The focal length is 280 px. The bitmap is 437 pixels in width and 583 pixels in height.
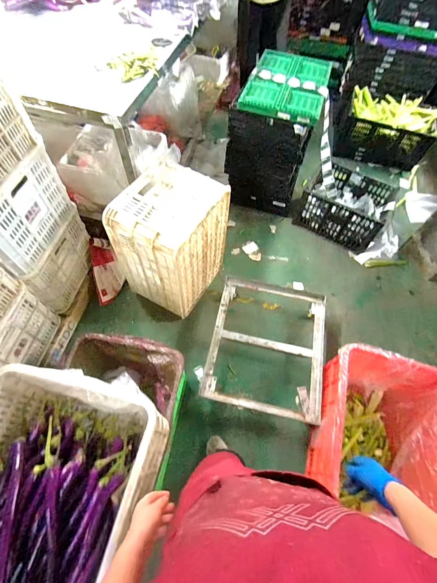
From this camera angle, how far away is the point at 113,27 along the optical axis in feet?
4.079

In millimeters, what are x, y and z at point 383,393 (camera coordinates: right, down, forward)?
(740, 458, 1276)

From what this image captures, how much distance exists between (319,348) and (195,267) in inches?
27.04

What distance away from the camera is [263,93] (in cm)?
147.1

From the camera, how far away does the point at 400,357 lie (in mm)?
1101

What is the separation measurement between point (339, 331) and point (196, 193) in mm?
1029

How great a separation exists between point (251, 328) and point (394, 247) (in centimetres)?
112.0

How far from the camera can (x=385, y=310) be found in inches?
64.04

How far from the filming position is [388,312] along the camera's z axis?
1616 mm

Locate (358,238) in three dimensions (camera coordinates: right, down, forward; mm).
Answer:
(853, -320, 1733)

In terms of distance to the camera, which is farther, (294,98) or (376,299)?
(376,299)

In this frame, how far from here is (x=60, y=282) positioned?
4.192 feet

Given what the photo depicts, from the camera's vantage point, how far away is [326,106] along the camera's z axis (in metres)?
1.556

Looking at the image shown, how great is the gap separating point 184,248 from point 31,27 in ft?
3.819

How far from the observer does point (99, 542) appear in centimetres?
65.9

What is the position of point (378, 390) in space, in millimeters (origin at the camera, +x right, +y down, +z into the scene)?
(725, 448, 1293)

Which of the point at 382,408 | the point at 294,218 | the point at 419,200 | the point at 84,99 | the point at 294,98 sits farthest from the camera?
the point at 419,200

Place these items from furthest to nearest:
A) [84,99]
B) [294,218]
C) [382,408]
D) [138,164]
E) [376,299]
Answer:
[294,218] > [376,299] > [382,408] > [138,164] > [84,99]

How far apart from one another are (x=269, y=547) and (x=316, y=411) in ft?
3.589

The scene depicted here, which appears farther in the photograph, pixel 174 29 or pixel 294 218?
pixel 294 218

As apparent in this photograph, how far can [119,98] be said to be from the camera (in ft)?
3.242

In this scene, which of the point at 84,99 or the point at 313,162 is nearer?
the point at 84,99

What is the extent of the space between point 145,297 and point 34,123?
0.972 meters
